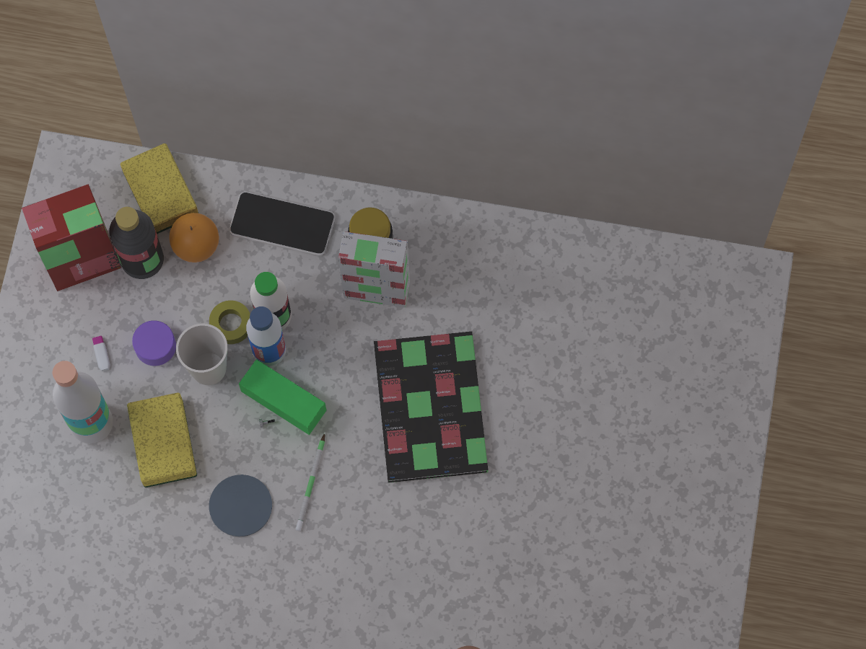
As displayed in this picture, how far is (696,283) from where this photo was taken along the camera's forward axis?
323.4 centimetres

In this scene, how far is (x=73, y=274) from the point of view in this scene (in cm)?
320.5

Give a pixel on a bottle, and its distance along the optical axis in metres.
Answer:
[271, 296], 3.109 metres

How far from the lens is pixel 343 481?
3.149m

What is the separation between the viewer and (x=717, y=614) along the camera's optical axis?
3.085 m

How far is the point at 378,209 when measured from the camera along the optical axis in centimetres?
316.9

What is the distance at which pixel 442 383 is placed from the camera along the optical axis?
3179 mm

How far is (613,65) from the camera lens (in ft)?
11.301

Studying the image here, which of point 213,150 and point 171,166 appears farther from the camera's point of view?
point 213,150

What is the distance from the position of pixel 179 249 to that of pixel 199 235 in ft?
0.118

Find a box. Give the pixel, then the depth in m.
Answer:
(374, 269), 3.096 m

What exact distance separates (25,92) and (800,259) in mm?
1412

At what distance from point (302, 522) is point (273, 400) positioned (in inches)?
6.69

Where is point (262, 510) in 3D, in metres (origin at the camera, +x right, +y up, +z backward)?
(-0.231, -0.251, -3.133)

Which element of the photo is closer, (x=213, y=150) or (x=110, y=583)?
(x=110, y=583)

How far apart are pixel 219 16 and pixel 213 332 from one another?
619 millimetres

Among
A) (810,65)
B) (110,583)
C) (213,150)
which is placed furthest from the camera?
(213,150)

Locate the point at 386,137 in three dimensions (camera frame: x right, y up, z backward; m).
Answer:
(-0.077, 0.312, -3.858)

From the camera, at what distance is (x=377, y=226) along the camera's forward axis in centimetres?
316.0
